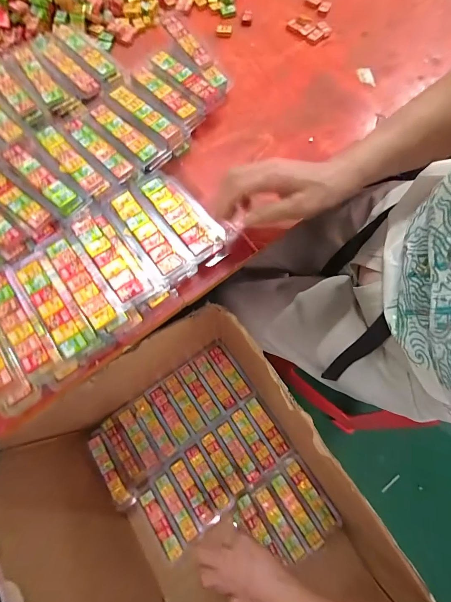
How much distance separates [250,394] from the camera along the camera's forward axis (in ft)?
2.062

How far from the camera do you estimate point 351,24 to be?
0.497 metres

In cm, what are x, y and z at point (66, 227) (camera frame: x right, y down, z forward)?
(-19.7, -9.1, 36.3)

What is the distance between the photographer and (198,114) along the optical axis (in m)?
0.408

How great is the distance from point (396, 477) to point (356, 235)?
0.816 m

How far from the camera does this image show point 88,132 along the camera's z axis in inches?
15.45

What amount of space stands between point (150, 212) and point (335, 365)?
338 millimetres

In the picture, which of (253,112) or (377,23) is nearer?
(253,112)

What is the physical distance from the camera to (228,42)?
488 millimetres

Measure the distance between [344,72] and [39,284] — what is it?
1.782 feet

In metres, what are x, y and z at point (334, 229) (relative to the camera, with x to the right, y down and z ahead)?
(0.180, -0.120, 0.490)

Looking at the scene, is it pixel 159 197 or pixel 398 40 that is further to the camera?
pixel 398 40

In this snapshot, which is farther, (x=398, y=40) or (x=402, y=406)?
(x=398, y=40)

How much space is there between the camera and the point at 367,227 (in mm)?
466

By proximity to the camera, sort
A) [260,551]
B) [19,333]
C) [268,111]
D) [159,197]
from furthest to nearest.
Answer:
[268,111], [260,551], [159,197], [19,333]

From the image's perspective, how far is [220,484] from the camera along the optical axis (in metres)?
0.595

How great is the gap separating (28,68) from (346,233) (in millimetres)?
535

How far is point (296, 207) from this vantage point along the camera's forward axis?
29.0 cm

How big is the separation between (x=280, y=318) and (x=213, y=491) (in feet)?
1.241

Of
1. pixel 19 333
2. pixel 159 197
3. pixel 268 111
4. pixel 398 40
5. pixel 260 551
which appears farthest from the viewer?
pixel 398 40

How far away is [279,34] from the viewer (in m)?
0.496

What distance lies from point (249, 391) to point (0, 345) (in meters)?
0.450

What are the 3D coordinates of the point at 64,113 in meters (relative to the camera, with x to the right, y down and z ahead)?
(-0.233, -0.271, 0.420)
